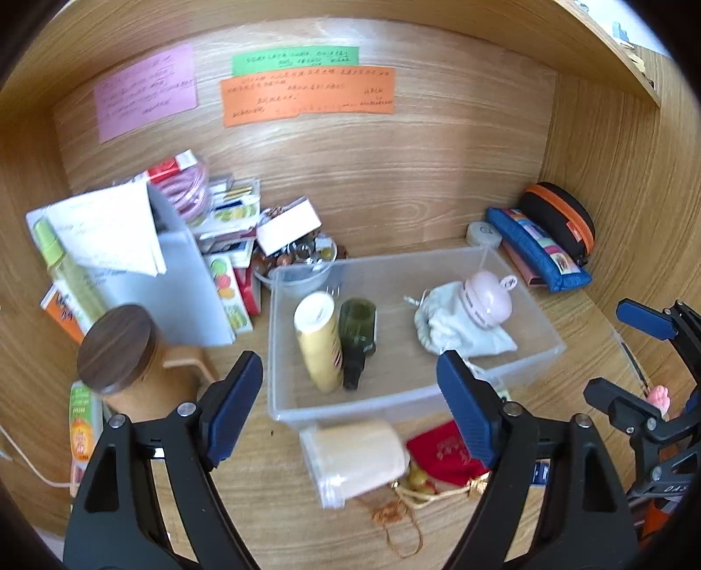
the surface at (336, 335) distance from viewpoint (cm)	20.4
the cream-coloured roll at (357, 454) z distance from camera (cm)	15.1
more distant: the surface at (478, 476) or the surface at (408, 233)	surface at (408, 233)
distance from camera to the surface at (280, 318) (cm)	23.7
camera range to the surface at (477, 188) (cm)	39.1
